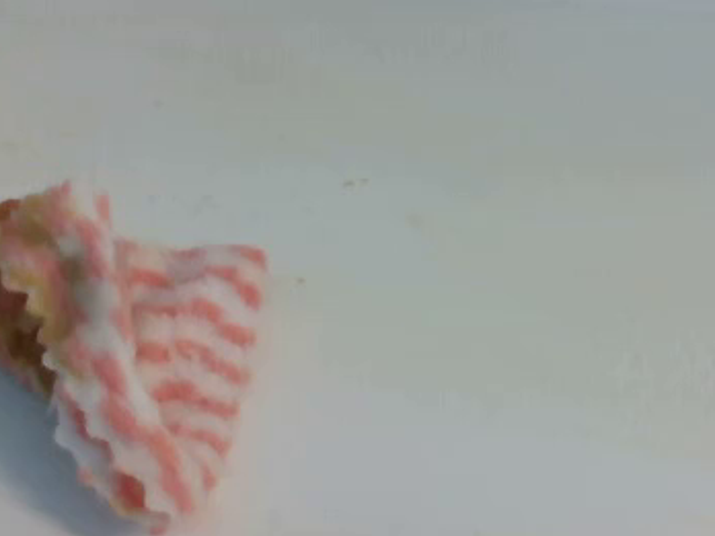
What's the as-the-crow-flies distance from the surface at (218,284) to the surface at (64,510)? (in centimetres) Answer: 10.0
how much deeper in the frame is the surface at (183,25) than the surface at (64,510)
(in centimetres) Answer: 21.1
Is it the surface at (128,89) or the surface at (713,315) that's closer to the camera? Answer: surface at (713,315)
Tell me how far into the scene the surface at (229,489) sits, measured from the camera. (in centimetres) Answer: 32.8
Is the gap between the camera and the surface at (631,148) smaller than 96 centimetres? Write 1 for yes and 0 for no. Answer: 1
What distance is the surface at (218,284) from the camera at? (in centimetres) Answer: 39.1
